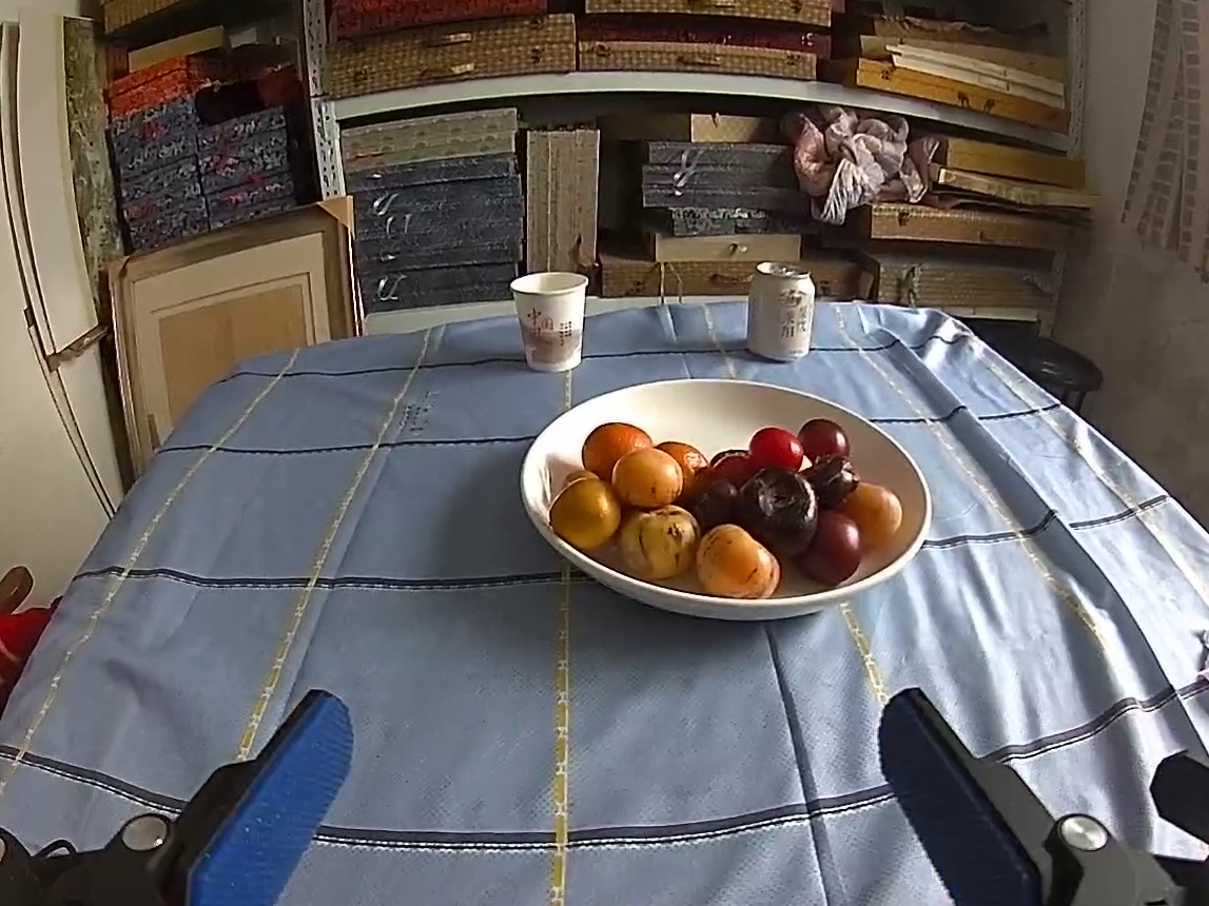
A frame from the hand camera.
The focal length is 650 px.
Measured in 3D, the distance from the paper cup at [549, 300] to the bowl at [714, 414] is 18.9 centimetres.
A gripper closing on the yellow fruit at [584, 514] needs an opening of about 3.5 centimetres.
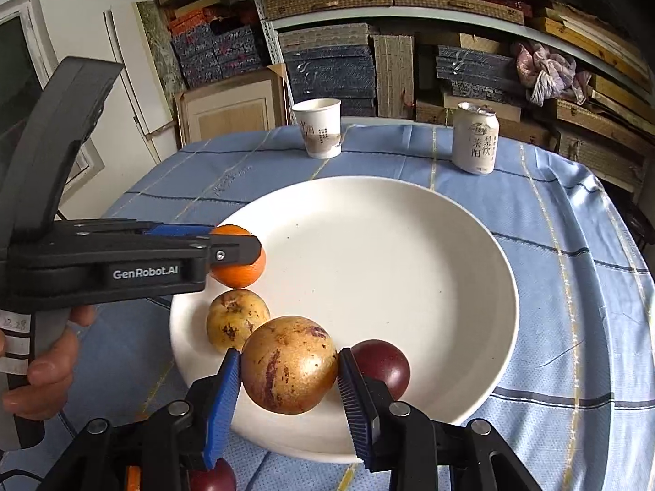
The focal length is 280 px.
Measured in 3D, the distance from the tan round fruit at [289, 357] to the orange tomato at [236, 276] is 8.7 centimetres.
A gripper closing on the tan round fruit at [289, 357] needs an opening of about 4.1 centimetres.
